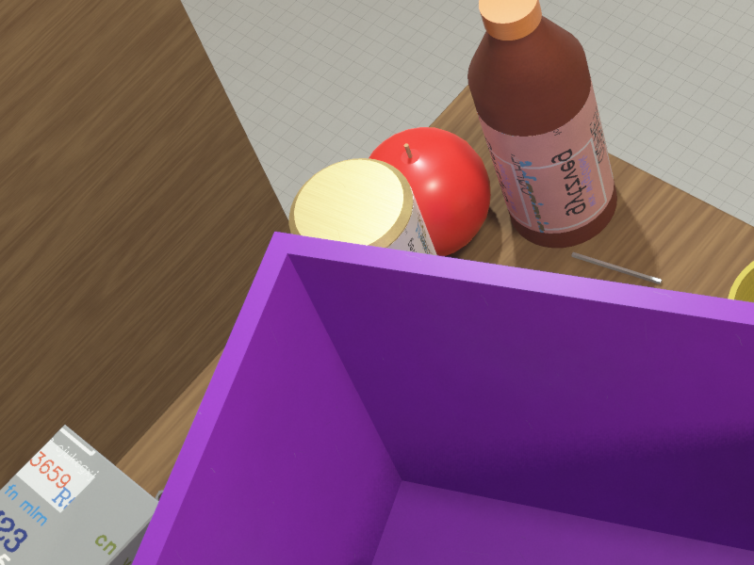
- Can you tell how far the bottle at pixel 541,125 is from the camera?
- 92.2cm
- When you look at this picture and think about how far things are from the camera, which would you say is nearer, the point at 494,278 or the point at 330,457?
- the point at 494,278
- Need depth of the point at 252,290 from the camera.
- 77.0cm
- What's the 3D distance the bottle at pixel 541,125 to the point at 484,548?
- 22.1cm
